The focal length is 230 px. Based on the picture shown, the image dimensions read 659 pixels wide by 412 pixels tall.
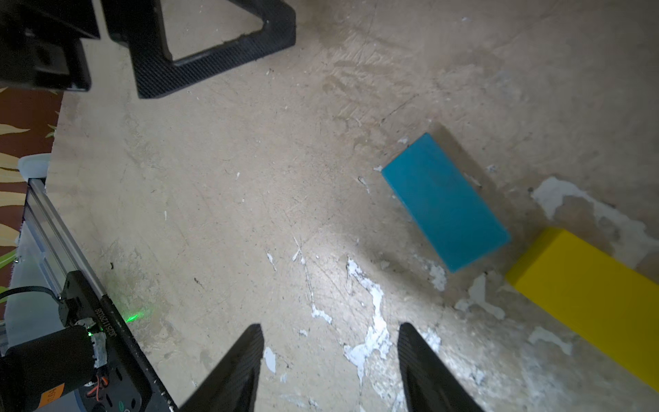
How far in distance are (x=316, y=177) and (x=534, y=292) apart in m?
0.124

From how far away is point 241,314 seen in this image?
0.190 meters

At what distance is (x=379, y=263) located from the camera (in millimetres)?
141

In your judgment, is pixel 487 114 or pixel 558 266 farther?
pixel 487 114

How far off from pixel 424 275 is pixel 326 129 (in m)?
0.103

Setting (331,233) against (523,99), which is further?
(331,233)

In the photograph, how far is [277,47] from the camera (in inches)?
4.46

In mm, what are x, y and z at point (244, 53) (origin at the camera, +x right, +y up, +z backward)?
(-39, 67, -110)

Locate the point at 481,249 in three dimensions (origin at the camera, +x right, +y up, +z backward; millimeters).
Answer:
(70, -19, -106)

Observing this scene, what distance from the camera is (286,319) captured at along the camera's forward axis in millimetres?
171

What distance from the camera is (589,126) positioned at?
10.1 centimetres

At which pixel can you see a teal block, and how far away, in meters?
(445,203), 0.112 meters

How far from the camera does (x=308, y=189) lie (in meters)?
0.162

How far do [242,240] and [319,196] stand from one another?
0.077m

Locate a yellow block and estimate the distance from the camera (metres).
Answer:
(588, 296), 0.091 metres

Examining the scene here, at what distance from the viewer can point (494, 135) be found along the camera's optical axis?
0.380 ft

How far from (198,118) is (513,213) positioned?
241 millimetres

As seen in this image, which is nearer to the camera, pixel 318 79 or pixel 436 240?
pixel 436 240

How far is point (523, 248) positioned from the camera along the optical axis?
111mm
